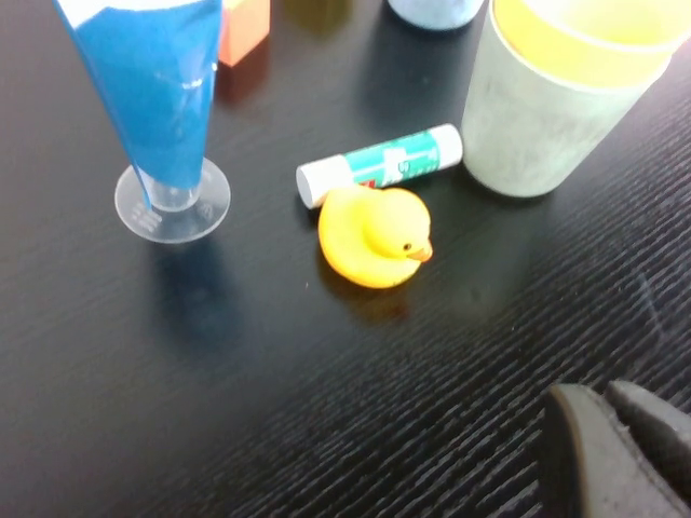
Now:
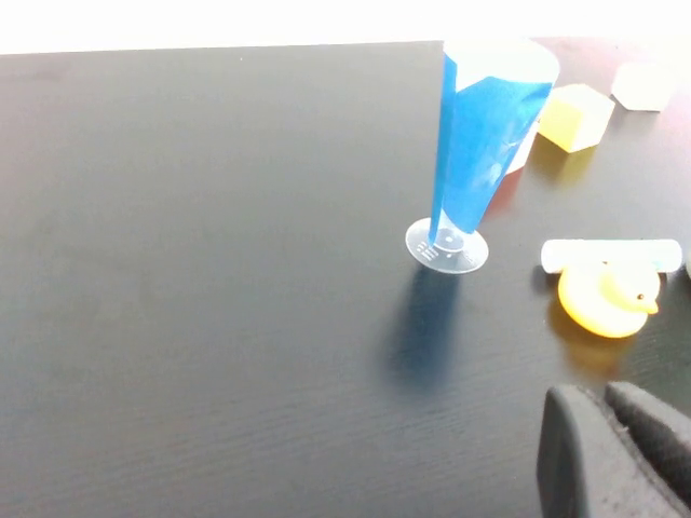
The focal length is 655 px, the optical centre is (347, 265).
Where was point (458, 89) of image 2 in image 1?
[74, 26]
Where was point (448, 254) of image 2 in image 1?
[176, 214]
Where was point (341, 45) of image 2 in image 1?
out of view
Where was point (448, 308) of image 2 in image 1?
[182, 301]
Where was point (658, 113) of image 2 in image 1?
out of view
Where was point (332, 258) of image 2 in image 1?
[7, 265]
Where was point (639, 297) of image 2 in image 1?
[406, 247]
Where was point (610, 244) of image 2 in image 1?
[376, 155]
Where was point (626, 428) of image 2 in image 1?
on the gripper
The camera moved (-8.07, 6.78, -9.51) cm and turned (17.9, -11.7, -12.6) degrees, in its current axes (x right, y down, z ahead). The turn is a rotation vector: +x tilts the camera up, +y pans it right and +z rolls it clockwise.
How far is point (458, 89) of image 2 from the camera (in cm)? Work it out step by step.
In image 1: (74, 26)
Lens distortion: small
Corrected for the turn = (74, 26) rotated by (-17.9, 11.7, 12.6) degrees = (263, 213)
Shift in x = 263 - 458 = -195 px
Pixels from centre = 263 - 347 = -84 px
Depth = (focal length * move right - pixels from centre * move ahead) / shift = (655 * (-8.07) - (-84) * (-9.51)) / (-195) = (-5285.85 - 798.84) / (-195) = -6084.69 / (-195) = 31.2 cm
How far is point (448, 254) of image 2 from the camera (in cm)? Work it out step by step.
In image 1: (176, 214)
Lens distortion: small
Corrected for the turn = (176, 214) rotated by (-17.9, 11.7, 12.6) degrees = (304, 398)
Shift in x = 304 - 448 = -144 px
Pixels from centre = 304 - 347 = -43 px
Depth = (focal length * move right - pixels from centre * move ahead) / shift = (655 * (-8.07) - (-43) * (-9.51)) / (-144) = (-5285.85 - 408.93) / (-144) = -5694.78 / (-144) = 39.5 cm
